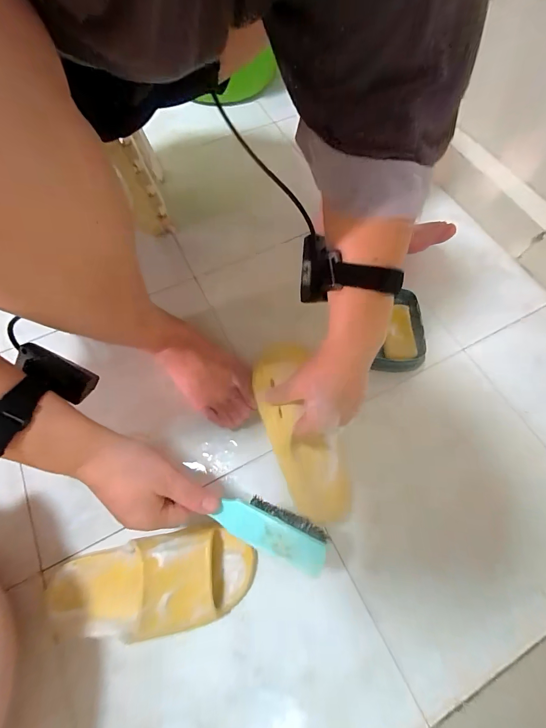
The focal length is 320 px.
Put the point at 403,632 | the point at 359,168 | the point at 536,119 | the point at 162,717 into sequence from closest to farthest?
the point at 359,168, the point at 162,717, the point at 403,632, the point at 536,119

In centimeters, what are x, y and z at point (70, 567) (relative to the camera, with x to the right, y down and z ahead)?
(-23.6, 23.6, 37.6)

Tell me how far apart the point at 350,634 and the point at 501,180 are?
2.599 feet

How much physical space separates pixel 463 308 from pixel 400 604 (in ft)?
1.580

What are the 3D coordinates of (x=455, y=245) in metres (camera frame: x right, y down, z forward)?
(0.358, -0.232, 0.636)

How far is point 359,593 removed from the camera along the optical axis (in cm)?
38.3

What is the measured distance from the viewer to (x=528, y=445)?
47.6 centimetres

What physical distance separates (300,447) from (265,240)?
41.6cm

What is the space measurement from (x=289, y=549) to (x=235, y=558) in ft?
0.419

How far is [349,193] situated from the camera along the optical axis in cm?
25.8

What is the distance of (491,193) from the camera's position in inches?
25.23

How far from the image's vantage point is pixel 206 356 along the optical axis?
0.439 meters

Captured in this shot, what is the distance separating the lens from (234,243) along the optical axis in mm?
633

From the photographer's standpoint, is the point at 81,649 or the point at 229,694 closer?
the point at 229,694

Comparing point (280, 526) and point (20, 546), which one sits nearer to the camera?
point (280, 526)

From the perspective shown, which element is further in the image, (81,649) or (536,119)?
(536,119)

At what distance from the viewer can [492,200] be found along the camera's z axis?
640mm

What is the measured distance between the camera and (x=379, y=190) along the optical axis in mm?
245

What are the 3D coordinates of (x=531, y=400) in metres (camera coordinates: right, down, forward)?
(0.398, 0.056, 0.497)

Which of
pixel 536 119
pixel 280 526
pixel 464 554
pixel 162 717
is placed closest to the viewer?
pixel 280 526

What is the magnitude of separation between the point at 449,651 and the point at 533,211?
0.716m

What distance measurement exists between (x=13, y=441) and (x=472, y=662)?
508 mm

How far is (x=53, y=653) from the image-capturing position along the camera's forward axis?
14.05 inches
